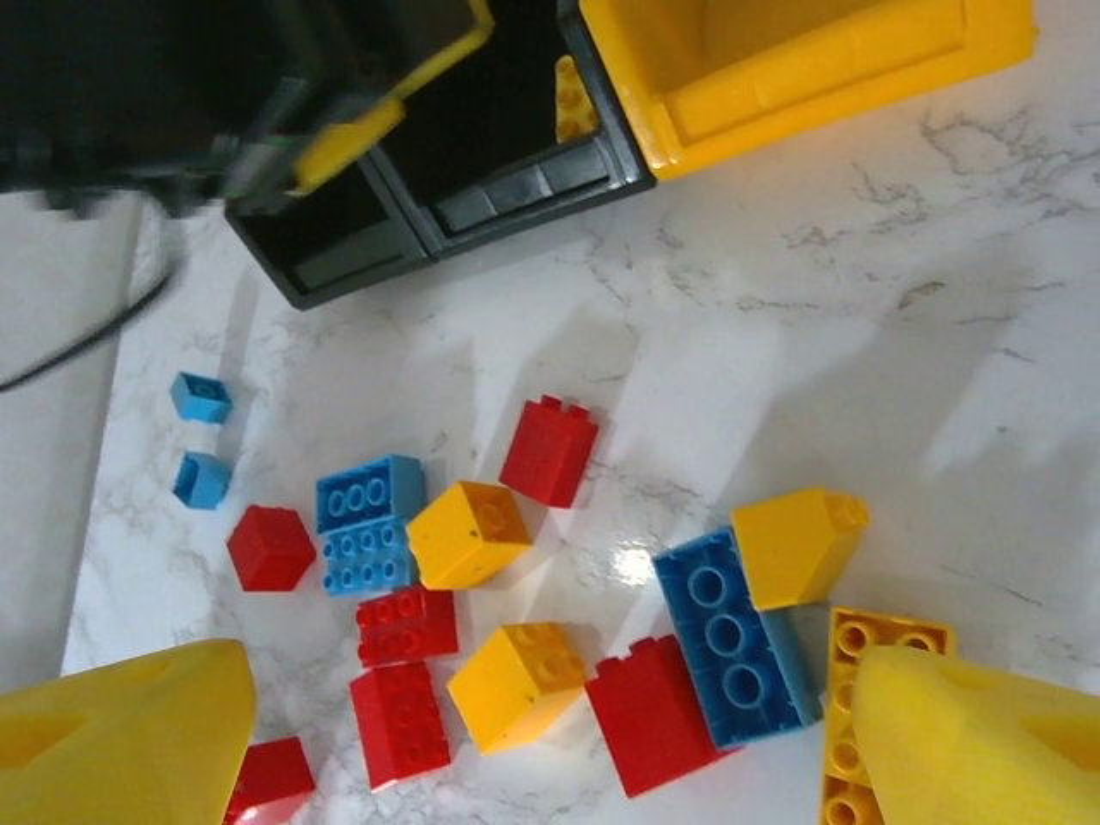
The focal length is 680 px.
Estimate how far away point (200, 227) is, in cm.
58.2
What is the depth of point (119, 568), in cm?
55.7
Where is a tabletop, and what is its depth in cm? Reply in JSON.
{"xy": [963, 293], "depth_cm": 21.2}
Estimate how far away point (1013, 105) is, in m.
0.212
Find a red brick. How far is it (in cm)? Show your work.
Pixel: (652, 719)
Endpoints: (605, 737), (696, 691)
Size in the image = sqrt((696 - 605)^2 + (737 - 691)^2) = 102 px
Physical size ≈ 3.4 cm
Depth = focal length * physical size / size in the image = 680 * 3.4 / 102 = 22.7 cm
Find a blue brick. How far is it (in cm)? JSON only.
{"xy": [722, 641], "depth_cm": 21.9}
